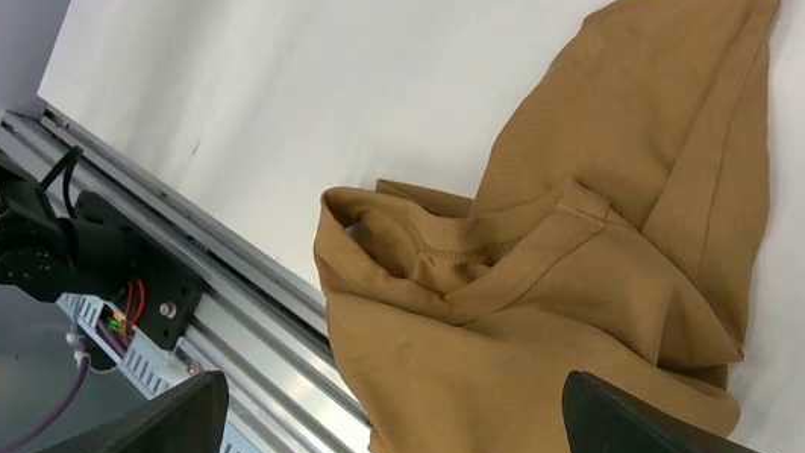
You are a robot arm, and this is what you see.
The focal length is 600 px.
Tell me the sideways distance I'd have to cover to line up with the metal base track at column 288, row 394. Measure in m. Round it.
Approximately 0.08 m left.

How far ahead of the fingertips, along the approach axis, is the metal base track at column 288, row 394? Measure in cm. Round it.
The metal base track at column 288, row 394 is 15 cm ahead.

